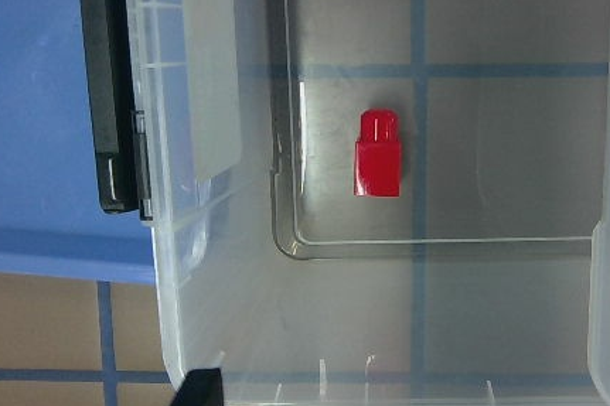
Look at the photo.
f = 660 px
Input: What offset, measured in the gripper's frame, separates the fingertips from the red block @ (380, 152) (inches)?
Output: left: 0.3 inches, up: 0.8 inches, forward: 11.2 inches
